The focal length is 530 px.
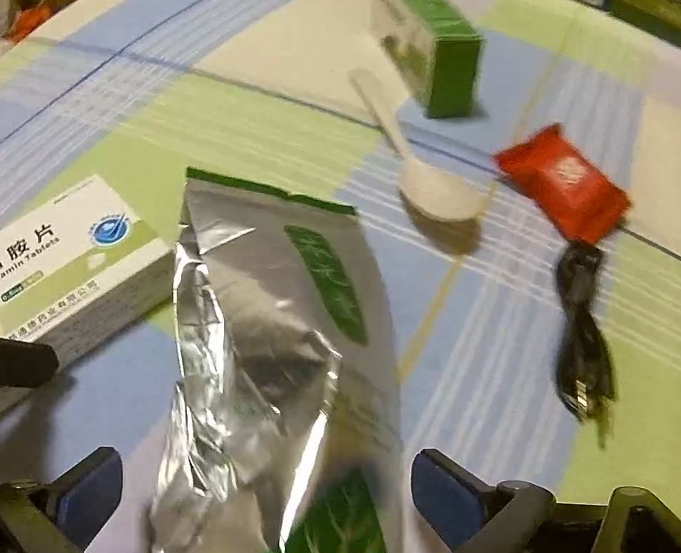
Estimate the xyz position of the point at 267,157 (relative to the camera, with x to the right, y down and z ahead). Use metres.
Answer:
(-0.039, -0.065, 0.287)

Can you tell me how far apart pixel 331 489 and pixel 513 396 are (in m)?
0.10

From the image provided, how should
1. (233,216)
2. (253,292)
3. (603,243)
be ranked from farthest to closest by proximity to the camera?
(603,243)
(233,216)
(253,292)

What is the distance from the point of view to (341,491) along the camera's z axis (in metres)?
0.13

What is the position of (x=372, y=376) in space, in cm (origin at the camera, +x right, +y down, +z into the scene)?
(1.0, 3.0, 16.0)

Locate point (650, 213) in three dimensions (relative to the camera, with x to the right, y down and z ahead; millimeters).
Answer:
(183, -40, 277)

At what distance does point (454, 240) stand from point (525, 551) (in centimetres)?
19.3

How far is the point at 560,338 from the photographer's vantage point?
0.22m

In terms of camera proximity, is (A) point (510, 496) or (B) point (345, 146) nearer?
(A) point (510, 496)

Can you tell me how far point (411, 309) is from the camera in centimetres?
22.8

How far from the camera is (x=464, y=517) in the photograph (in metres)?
0.10

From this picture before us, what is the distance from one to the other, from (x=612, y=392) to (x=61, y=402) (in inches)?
8.71

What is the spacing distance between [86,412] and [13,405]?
3.6 centimetres

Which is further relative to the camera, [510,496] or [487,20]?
[487,20]

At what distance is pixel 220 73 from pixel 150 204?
0.13m

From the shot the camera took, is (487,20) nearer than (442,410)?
No

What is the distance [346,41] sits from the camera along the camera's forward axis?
1.212 feet

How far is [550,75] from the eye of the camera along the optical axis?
1.177ft

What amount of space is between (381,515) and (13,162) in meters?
0.29

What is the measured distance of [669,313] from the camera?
0.770 ft

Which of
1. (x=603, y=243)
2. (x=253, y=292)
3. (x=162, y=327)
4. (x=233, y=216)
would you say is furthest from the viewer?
(x=603, y=243)

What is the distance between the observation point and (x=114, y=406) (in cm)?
19.2

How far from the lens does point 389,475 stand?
15.3 centimetres
